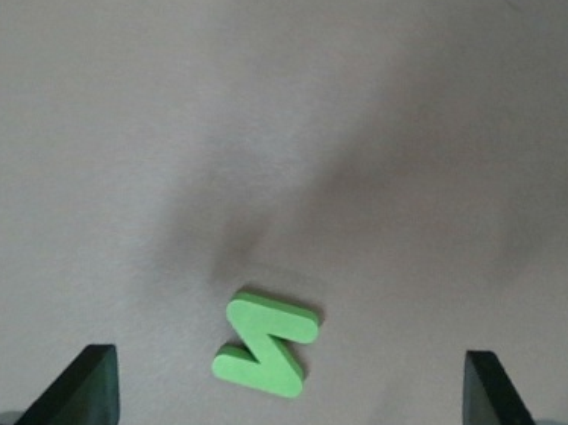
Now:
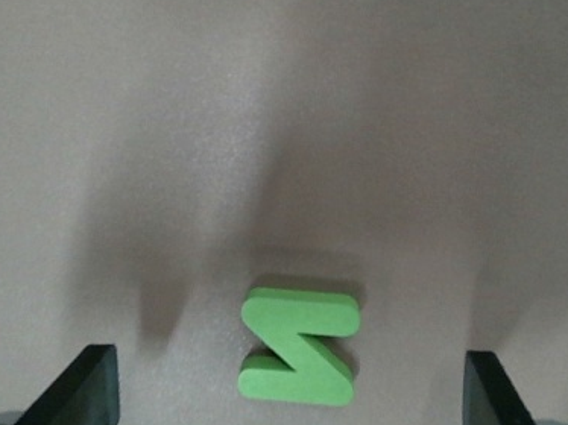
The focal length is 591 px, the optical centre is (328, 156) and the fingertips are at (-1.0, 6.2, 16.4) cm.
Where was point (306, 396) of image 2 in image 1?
[264, 385]
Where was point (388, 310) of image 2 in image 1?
[342, 328]
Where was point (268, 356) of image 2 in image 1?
[239, 348]
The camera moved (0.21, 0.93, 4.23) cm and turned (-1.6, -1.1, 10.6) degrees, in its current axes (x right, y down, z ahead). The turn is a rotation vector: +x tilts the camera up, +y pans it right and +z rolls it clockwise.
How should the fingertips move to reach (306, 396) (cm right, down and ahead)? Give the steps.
Match in image 1: (264, 385)
Lens distortion: small
With the camera's turn undone = (264, 385) rotated by (1.6, 1.1, -10.6) degrees = (317, 373)
Disparity in y = 373 − 396 = -23 px
Pixels from centre = 373 − 156 = 217 px
Depth = (focal length × move down − pixels from centre × move ahead) / disparity = (591 × 0.93 − 217 × 4.23) / (-23) = (549.63 − 917.91) / (-23) = -368.28 / (-23) = 16.0 cm
Right of the camera = (x − centre x) × depth / focal length = (306 − 328) × 16.0 / 591 = -0.6 cm
Down from the camera = (y − centre y) × depth / focal length = (396 − 156) × 16.0 / 591 = 6.5 cm
Offset = (right, down, depth) − fingertips = (-0.6, 6.5, 16.0) − (-1.0, 6.2, 16.4) = (0.4, 0.3, -0.4) cm
Between the fingers? yes
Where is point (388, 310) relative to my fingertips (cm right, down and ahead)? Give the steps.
Match in image 1: (342, 328)
Lens distortion: small
With the camera's turn undone = (342, 328) rotated by (1.6, 1.1, -10.6) degrees = (383, 304)
Disparity in y = 304 − 310 = -6 px, too small to triangulate
Estimated depth ≈ 16.3 cm
Right of the camera = (x − centre x) × depth / focal length = (388 − 328) × 16.3 / 591 = 1.7 cm
Down from the camera = (y − centre y) × depth / focal length = (310 − 156) × 16.3 / 591 = 4.2 cm
Offset = (right, down, depth) − fingertips = (1.7, 4.2, 16.3) − (-1.0, 6.2, 16.4) = (2.7, -2.0, -0.1) cm
Between the fingers? no
